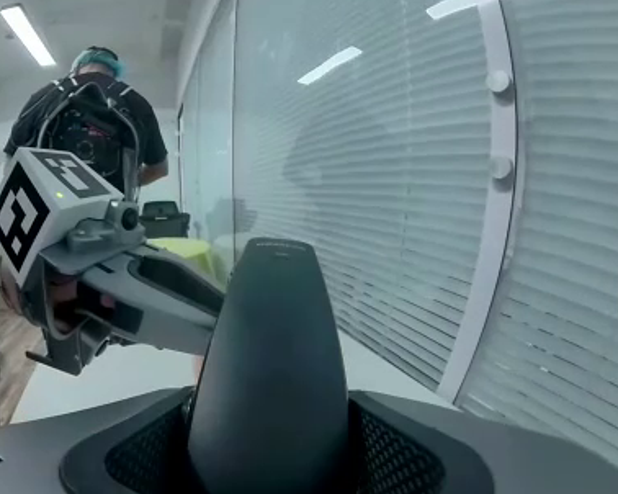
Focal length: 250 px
Estimate the distance between the camera and the spot at 267,404. I need it in centimetres. Just the number.
8.4
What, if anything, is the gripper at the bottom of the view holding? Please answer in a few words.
Nothing visible
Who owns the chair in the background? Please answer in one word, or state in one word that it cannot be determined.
Unknown
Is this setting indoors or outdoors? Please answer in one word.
Indoors
